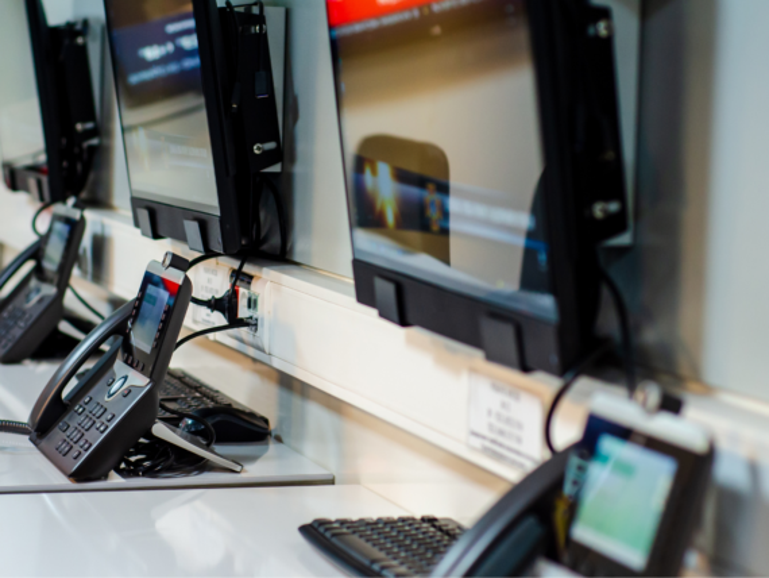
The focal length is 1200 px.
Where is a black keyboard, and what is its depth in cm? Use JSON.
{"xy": [211, 409], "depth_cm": 138.1}
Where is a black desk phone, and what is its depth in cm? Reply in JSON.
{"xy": [115, 380], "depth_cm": 131.7}
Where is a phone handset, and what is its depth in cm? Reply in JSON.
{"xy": [73, 366], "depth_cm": 134.8}
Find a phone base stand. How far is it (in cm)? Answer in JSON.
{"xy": [193, 446], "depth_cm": 126.7}
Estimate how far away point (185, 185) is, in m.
1.468
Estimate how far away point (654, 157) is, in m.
1.028
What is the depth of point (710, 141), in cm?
99.5
